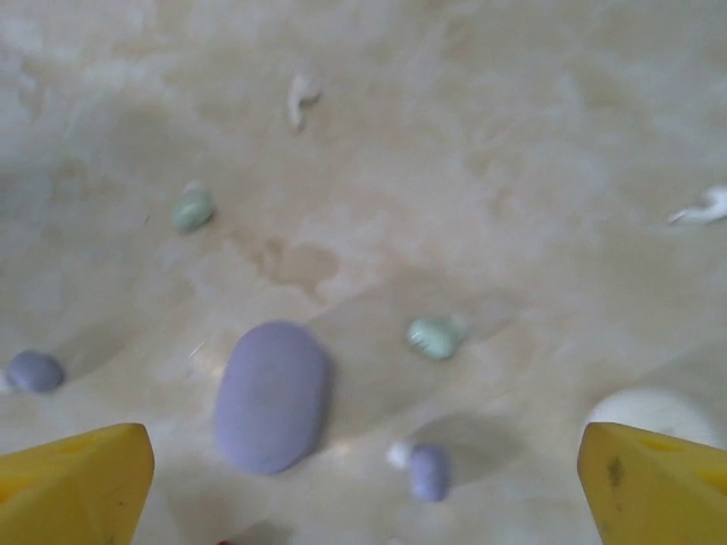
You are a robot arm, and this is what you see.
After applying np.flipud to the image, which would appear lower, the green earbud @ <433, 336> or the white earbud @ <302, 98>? The white earbud
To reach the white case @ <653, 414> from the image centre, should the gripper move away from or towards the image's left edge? Away from
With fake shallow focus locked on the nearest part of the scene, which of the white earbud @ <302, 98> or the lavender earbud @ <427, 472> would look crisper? The lavender earbud
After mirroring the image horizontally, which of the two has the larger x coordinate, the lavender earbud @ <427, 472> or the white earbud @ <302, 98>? The white earbud
